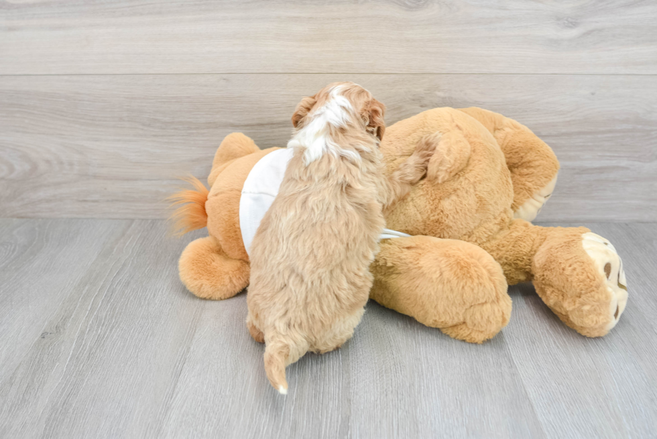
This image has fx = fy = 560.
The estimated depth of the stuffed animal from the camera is 600 millimeters.
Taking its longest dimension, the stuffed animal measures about 470 millimeters.
